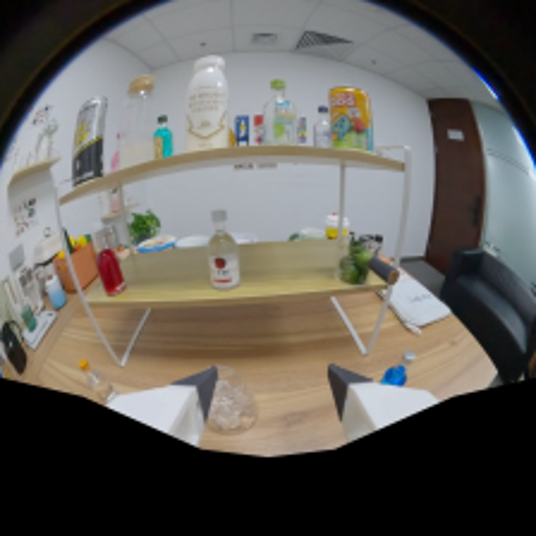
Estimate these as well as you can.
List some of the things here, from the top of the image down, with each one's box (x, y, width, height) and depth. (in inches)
1. clear glass bottle: [263, 79, 34, 67], 7.0 in
2. yellow can: [328, 86, 45, 65], 6.7 in
3. clear glass bottle: [313, 105, 20, 43], 10.7 in
4. teal bottle: [153, 115, 19, 45], 10.1 in
5. two-tier wooden shelf: [57, 146, 355, 220], 11.6 in
6. clear glass bottle: [208, 211, 31, 79], 9.5 in
7. red bottle: [93, 230, 34, 67], 9.2 in
8. green glass jar: [340, 256, 21, 29], 10.3 in
9. clear glass bottle: [380, 349, 36, 39], 9.0 in
10. clear glass bowl: [208, 366, 50, 67], 8.3 in

